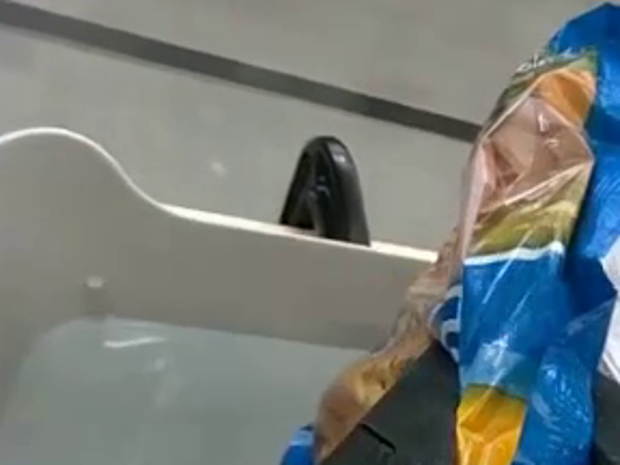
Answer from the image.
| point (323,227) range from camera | 0.26 m |
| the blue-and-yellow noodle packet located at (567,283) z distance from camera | 0.09 m |
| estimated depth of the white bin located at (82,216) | 0.21 m |
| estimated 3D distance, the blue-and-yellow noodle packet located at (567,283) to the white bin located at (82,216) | 0.15 m |
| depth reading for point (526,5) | 2.03 m |
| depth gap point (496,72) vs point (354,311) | 1.56 m |
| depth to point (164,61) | 1.56 m |
